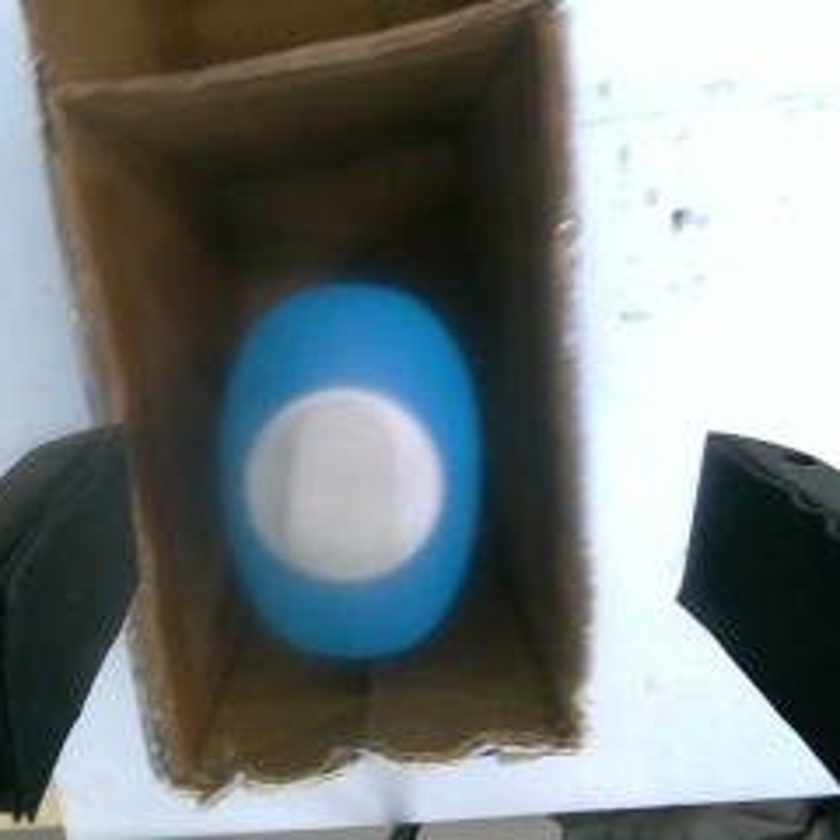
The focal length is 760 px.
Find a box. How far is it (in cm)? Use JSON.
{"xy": [299, 96], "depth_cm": 16.5}
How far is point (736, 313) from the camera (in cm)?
30.2
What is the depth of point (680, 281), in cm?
30.1
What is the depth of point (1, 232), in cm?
32.3
